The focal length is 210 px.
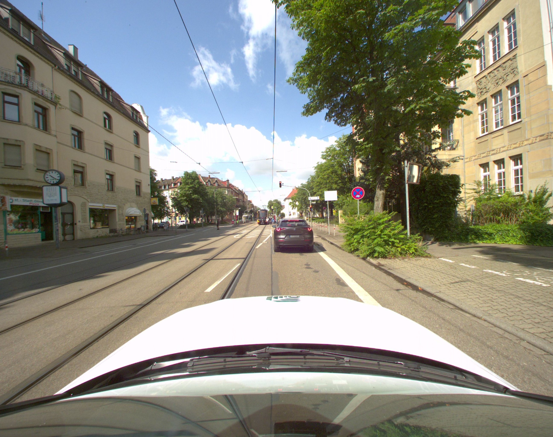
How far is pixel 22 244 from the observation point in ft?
48.8

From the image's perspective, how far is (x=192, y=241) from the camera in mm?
16298

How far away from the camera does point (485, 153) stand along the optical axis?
1325 cm

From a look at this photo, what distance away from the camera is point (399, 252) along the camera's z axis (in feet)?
23.9

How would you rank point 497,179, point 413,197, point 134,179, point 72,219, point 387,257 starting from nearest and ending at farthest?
point 387,257 < point 413,197 < point 497,179 < point 72,219 < point 134,179

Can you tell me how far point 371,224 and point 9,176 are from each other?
75.3 ft

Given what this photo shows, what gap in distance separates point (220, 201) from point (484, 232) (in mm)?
63965

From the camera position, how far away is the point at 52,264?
9477 mm

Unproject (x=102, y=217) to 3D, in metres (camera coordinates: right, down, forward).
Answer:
(-24.64, 0.08, 28.59)

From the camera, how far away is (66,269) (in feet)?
24.9

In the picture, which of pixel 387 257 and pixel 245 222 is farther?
pixel 245 222

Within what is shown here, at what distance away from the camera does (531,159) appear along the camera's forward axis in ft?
36.0

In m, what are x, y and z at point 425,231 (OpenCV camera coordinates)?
(7.31, 0.72, 10.42)

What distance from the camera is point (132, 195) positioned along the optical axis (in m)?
27.3

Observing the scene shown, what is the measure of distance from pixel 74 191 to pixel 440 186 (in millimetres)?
28124

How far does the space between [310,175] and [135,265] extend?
169 ft

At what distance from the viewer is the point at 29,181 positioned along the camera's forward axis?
577 inches

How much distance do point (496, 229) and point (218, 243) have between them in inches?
549

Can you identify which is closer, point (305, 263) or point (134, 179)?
point (305, 263)

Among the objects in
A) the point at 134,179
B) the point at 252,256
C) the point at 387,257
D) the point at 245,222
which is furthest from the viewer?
the point at 245,222

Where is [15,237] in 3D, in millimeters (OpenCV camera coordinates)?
(-18589, 1393, 14526)

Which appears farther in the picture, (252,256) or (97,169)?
(97,169)

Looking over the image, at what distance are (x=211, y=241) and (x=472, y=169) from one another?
18664 mm
